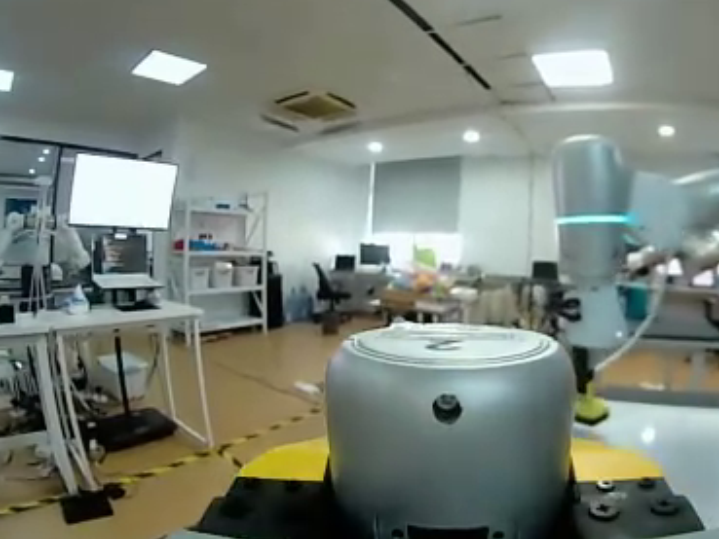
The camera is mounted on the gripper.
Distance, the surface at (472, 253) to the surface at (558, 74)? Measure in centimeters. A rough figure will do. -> 286 cm
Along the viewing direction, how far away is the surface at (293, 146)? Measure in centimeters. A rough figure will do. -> 552 cm
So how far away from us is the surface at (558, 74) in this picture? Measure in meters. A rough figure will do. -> 2.89 m
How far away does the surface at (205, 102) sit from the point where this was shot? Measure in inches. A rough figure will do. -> 161 in
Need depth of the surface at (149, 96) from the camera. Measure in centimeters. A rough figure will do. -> 376 cm
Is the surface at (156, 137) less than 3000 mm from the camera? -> no
